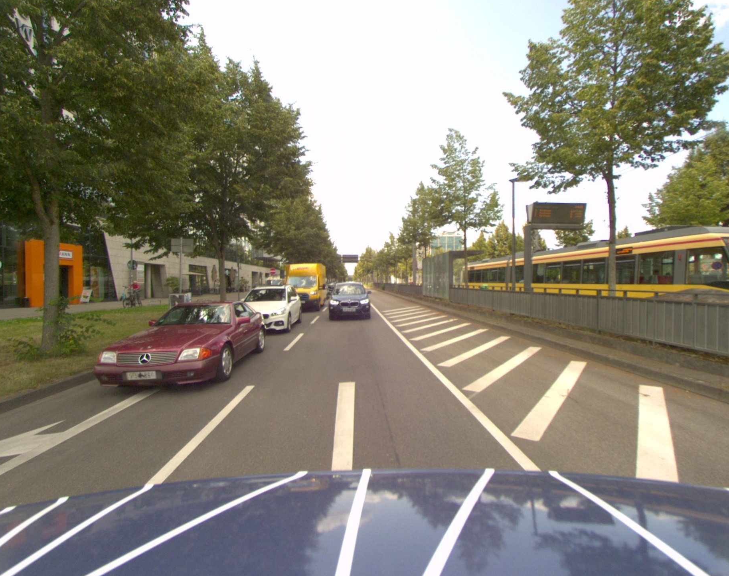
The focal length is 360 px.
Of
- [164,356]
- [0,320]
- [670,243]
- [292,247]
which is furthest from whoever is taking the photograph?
[292,247]

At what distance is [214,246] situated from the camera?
19671 mm

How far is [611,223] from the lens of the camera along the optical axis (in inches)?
301

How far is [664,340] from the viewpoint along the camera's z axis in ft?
19.2

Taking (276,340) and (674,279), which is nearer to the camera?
(276,340)

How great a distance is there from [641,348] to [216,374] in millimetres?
7453

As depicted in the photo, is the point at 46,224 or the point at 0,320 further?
the point at 0,320

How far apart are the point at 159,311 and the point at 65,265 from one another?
10.1 m

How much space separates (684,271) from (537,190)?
7.72 metres

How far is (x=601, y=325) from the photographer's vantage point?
292 inches

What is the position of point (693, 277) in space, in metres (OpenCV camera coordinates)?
(11.36, -0.36, 12.43)

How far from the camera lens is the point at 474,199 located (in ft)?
61.8

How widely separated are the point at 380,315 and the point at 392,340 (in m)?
7.51

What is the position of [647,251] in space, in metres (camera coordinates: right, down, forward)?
(11.26, -1.46, 14.34)

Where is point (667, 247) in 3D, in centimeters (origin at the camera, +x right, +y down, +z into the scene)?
(1129, -152, 1340)

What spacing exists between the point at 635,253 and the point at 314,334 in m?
13.5

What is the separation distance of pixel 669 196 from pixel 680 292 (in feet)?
29.2

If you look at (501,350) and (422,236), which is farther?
(422,236)

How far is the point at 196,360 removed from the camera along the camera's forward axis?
17.6 feet

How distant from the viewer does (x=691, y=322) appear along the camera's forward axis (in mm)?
5484

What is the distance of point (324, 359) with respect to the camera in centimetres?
819

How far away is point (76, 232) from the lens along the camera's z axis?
378 inches

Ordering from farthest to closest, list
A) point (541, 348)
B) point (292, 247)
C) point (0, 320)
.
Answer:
point (292, 247)
point (0, 320)
point (541, 348)
